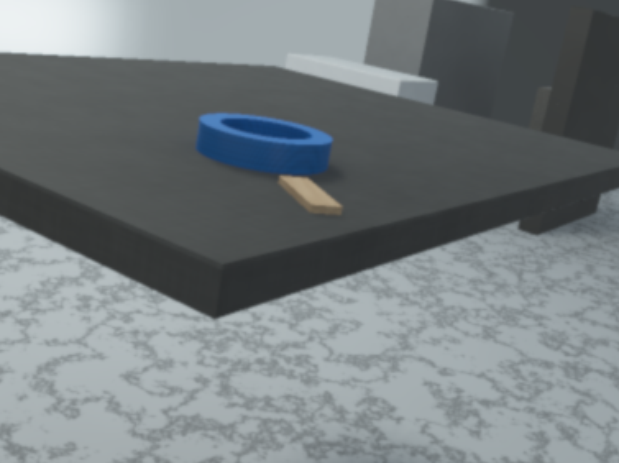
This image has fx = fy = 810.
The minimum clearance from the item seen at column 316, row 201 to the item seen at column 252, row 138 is 0.03 m.
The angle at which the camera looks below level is 16 degrees.
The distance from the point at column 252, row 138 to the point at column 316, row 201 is 0.10 m.
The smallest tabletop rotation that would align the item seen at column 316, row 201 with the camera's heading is 22 degrees.
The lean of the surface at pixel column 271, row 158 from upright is 0 degrees.
